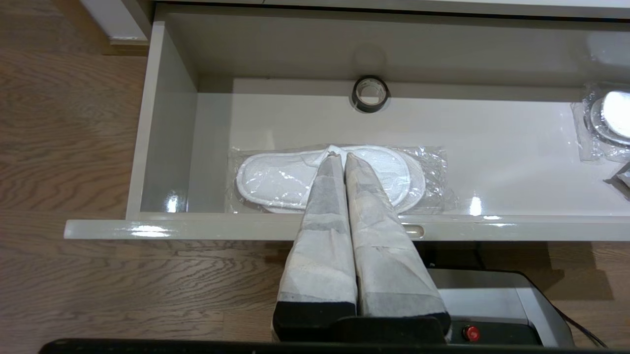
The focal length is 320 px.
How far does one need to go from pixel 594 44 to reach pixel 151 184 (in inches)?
26.10

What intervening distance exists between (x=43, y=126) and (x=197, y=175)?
0.790m

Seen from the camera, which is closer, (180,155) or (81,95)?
(180,155)

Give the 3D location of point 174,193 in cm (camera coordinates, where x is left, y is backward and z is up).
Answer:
(20.9, -47.5, -1.8)

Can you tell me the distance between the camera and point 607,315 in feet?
2.980

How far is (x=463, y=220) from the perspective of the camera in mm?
365

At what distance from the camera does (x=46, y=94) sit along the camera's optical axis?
100.3cm

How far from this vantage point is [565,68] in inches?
21.67

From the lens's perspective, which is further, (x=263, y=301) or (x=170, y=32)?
(x=263, y=301)

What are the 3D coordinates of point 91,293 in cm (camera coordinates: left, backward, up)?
(60.2, -85.5, -29.8)

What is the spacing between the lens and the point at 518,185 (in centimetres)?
56.9

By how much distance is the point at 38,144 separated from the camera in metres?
0.960

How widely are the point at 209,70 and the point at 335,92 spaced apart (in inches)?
8.95

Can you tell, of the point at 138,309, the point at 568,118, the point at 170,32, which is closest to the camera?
the point at 170,32

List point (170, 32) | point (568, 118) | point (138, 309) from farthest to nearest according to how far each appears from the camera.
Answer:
point (138, 309)
point (568, 118)
point (170, 32)

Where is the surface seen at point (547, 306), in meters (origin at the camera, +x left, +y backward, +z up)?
(-0.479, -0.662, -0.258)

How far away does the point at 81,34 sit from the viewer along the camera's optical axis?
1070 millimetres

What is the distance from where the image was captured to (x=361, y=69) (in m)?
0.559

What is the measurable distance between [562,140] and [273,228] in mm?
573

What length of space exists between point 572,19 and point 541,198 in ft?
0.943

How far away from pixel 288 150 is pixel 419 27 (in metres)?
0.269

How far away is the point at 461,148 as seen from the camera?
58.0 cm
